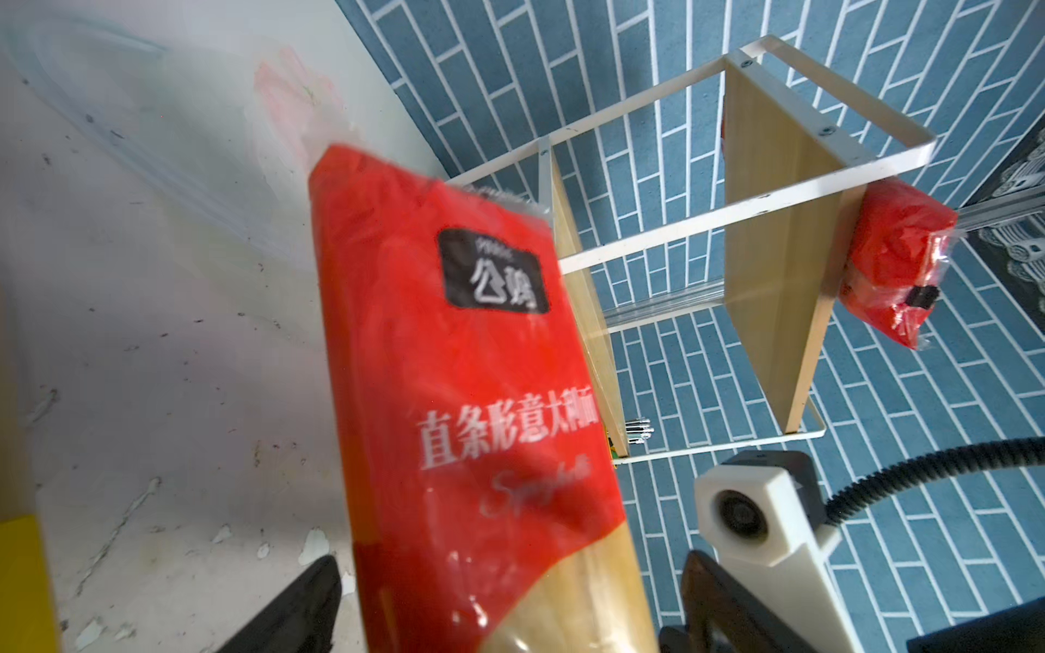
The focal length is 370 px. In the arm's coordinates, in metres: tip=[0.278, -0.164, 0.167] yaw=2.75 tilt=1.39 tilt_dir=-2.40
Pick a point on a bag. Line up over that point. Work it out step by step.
Bag: at (905, 234)
Where the gripper would land: (131, 600)
Gap right in the image ≈ 0.093 m
Gap up in the image ≈ 0.144 m
Image right, in the arm's axes = (cos(yaw), sin(yaw)) = (cos(2.75), sin(2.75)) = (-0.924, 0.382)
Image up, in the arm's axes = (-sin(yaw), cos(yaw)) = (-0.382, -0.924)
Move = gap right × image right + gap up × image up = 0.093 × (-0.924, 0.382) + 0.144 × (-0.382, -0.924) = (-0.141, -0.098) m
New position = tip + move = (0.278, -0.164) + (-0.141, -0.098) = (0.137, -0.262) m
Distance to move = √((-0.141)² + (-0.098)²) = 0.172 m
Lined up to begin with (within 0.02 m)? 0.172 ≥ 0.02, so no
